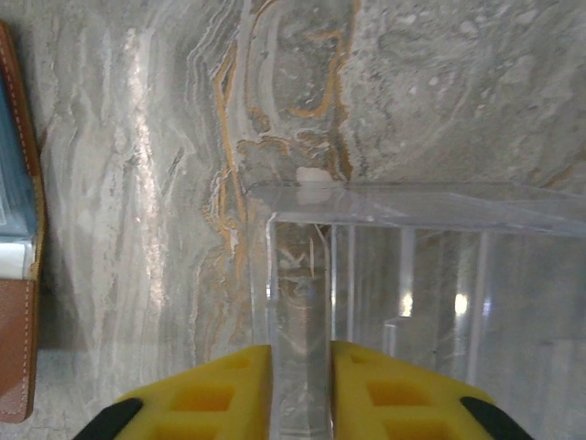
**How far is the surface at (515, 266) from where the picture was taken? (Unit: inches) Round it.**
5 in

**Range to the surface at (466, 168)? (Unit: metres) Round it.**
0.12 m

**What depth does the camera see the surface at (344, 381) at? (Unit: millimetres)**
68 mm

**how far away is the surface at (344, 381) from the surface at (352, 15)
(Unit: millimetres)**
110 mm

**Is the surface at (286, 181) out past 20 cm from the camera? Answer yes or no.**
no

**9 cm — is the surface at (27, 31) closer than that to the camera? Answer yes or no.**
no

